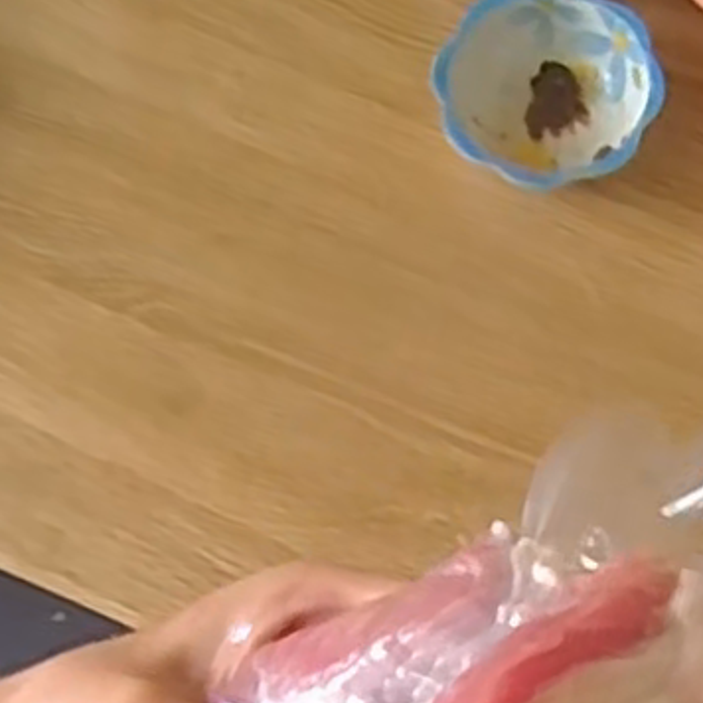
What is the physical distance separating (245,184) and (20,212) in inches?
5.01

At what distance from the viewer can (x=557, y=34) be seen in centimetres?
63.2

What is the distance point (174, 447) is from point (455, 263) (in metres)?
0.160

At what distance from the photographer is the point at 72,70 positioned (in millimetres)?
686

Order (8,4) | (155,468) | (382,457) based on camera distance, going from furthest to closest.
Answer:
(8,4), (155,468), (382,457)

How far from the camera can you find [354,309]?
2.004 ft

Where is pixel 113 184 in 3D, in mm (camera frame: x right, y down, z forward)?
(-118, -84, 663)

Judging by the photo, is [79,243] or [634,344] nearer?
[634,344]

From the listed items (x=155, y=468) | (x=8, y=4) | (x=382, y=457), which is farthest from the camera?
(x=8, y=4)

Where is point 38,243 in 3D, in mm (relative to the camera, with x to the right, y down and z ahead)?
(-155, -54, 667)

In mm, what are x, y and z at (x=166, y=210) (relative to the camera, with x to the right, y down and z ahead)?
(-90, -70, 650)

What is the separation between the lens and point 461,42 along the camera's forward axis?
2.013 ft

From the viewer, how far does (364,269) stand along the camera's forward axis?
0.615 m

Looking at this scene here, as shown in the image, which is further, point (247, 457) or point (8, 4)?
point (8, 4)

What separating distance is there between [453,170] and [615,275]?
9.5 cm

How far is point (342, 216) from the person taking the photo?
61.9cm

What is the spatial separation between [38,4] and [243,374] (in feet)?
0.821

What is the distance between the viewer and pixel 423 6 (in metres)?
0.681

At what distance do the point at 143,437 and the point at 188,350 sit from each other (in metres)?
0.060

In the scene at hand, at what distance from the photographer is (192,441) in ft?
2.029

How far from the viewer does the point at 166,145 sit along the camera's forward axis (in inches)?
25.95

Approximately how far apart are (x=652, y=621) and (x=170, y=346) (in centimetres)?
42.2

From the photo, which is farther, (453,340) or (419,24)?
(419,24)
